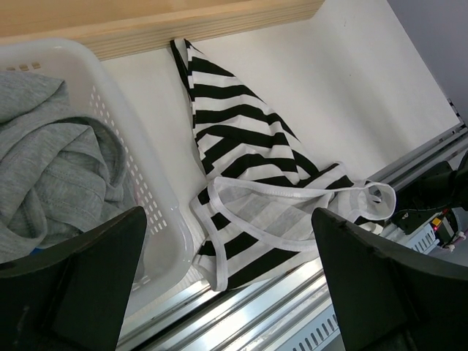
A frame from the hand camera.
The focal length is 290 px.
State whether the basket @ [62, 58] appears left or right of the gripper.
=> left
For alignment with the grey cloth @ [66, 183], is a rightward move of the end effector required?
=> no
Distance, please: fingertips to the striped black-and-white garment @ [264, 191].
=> 0.217 m
